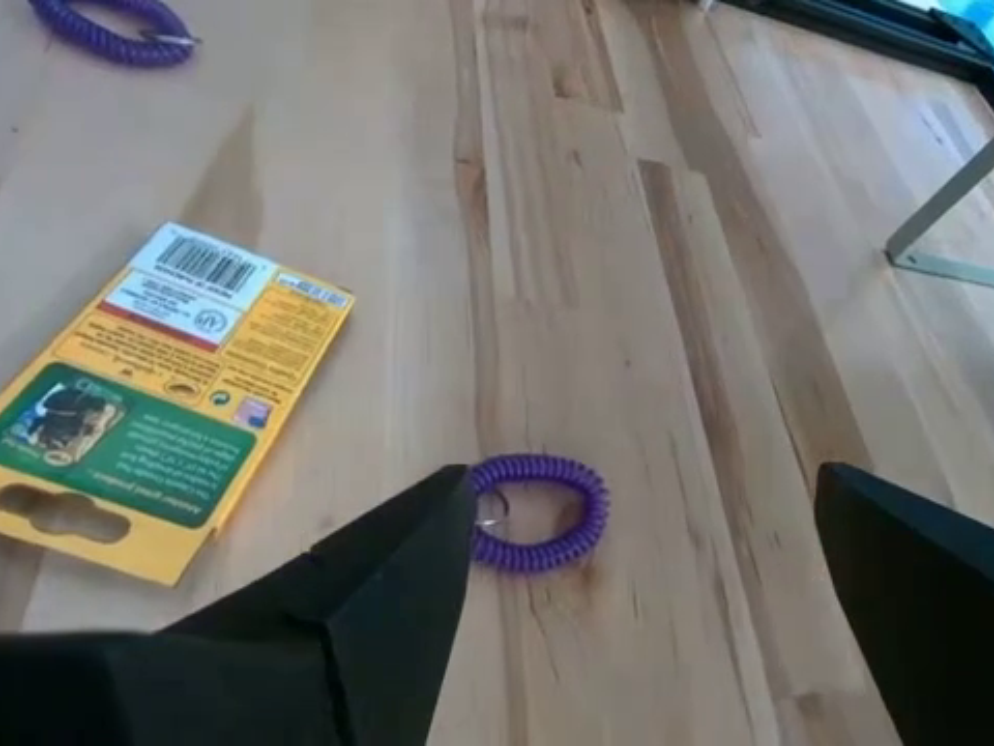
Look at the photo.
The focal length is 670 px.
Does the end effector need a leftward or rightward shift to align with the box at (100, 465)? -> left
Determine the axial distance between the fingertips and the box at (100, 465). Answer in m. -> 0.069 meters
